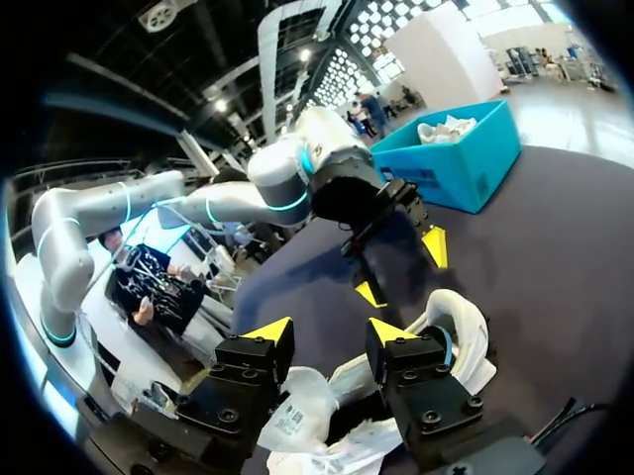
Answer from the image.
(1) Say the depth of pixel (417, 203). Give it in centimetres.
Solution: 20.5 centimeters
(2) Say the depth of pixel (185, 125). Give it in centimetres.
Solution: 421.8 centimeters
(3) Say the depth of pixel (231, 114). Give it in centimetres.
Solution: 528.7 centimeters
(4) Say the depth of pixel (393, 396). Give it in centimetres.
Solution: 6.2 centimeters
